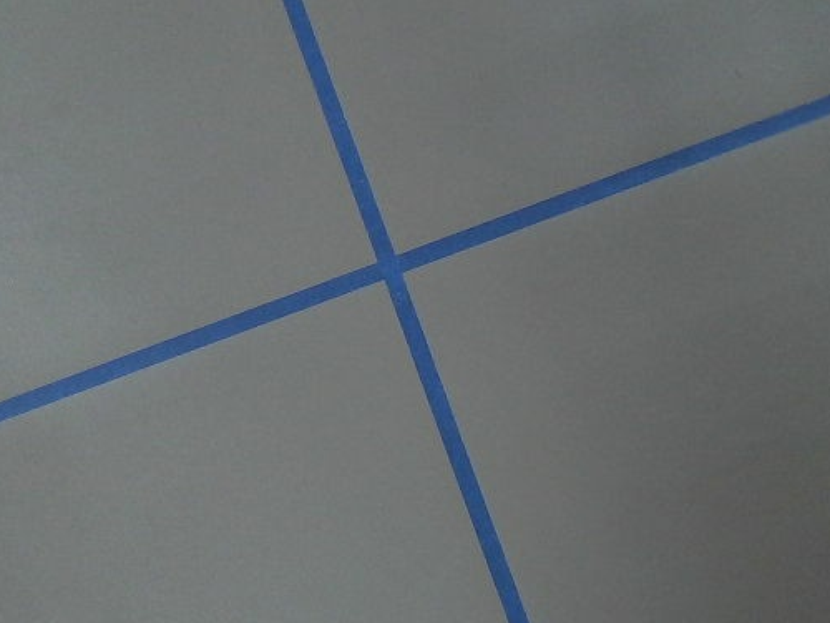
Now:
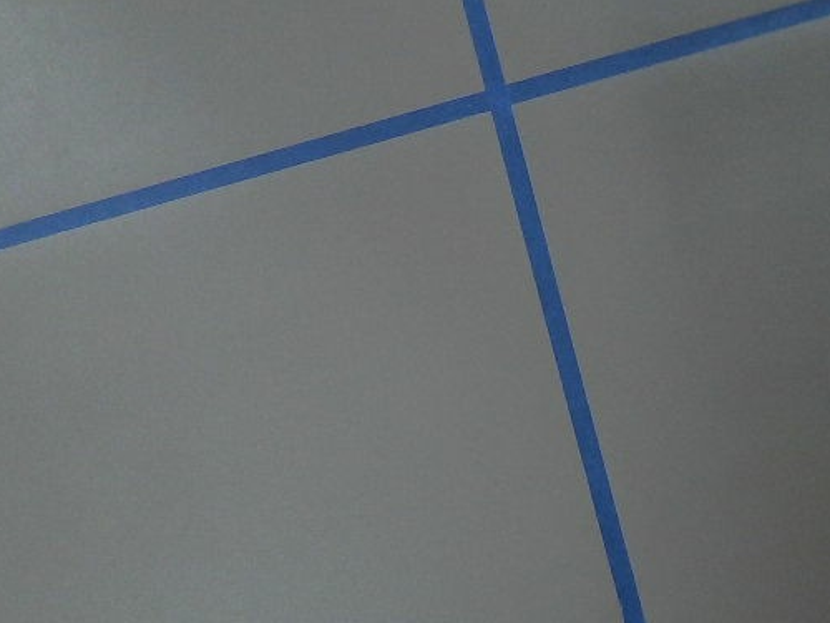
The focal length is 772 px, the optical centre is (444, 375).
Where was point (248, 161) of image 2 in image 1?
[166, 344]
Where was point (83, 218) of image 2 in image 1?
[18, 408]
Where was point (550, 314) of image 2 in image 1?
[456, 459]
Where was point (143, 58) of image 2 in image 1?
[63, 258]
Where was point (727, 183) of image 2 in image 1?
[603, 326]
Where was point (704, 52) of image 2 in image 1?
[570, 212]
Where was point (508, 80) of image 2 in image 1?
[398, 252]
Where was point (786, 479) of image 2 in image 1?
[687, 592]
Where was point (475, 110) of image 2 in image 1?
[370, 280]
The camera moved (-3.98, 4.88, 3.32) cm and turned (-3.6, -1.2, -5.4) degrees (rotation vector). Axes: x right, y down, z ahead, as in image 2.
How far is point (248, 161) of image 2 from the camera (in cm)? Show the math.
In image 1: (166, 344)
Lens distortion: small
Without the rotation = (166, 344) rotated by (3.6, 1.2, 5.4) degrees = (189, 270)
Shift in y = 270 - 161 = 109 px
Pixels from centre = 270 - 375 = -105 px
Depth = (focal length * move down - pixels from centre * move ahead) / shift = (772 * 4.88 - (-105) * 3.32) / 109 = (3767.36 - (-348.6)) / 109 = 4115.96 / 109 = 37.8 cm
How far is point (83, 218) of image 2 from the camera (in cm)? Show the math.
In image 1: (18, 408)
Lens distortion: small
Without the rotation = (18, 408) rotated by (3.6, 1.2, 5.4) degrees = (40, 320)
Shift in y = 320 - 218 = 102 px
Pixels from centre = 320 - 375 = -55 px
Depth = (focal length * move down - pixels from centre * move ahead) / shift = (772 * 4.88 - (-55) * 3.32) / 102 = (3767.36 - (-182.6)) / 102 = 3949.96 / 102 = 38.7 cm
